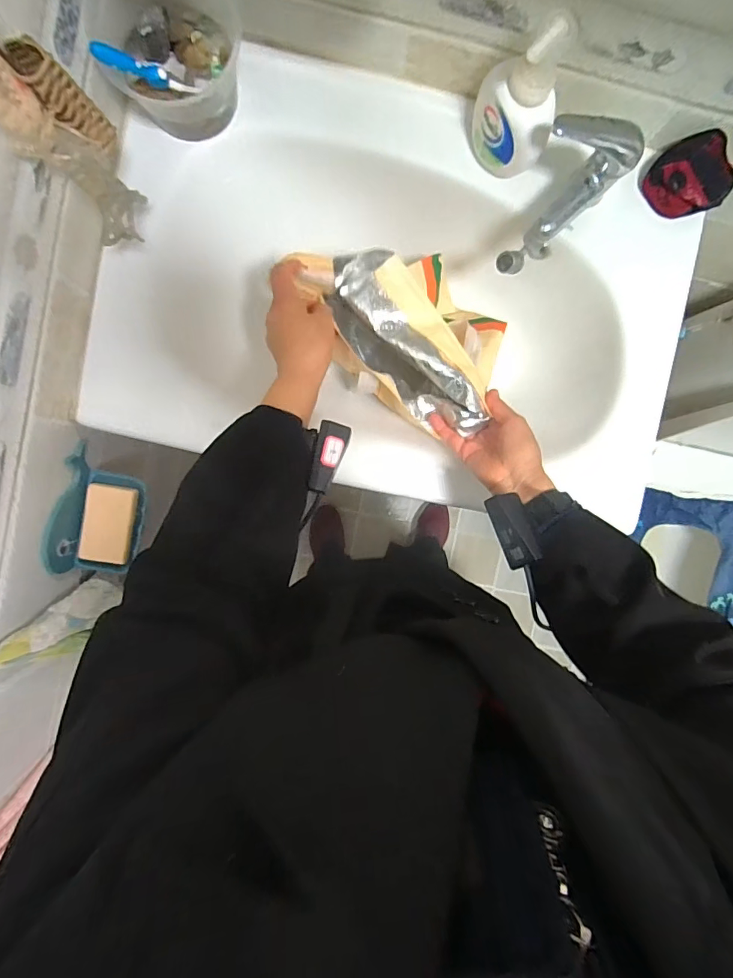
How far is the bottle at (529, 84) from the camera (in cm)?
46.2
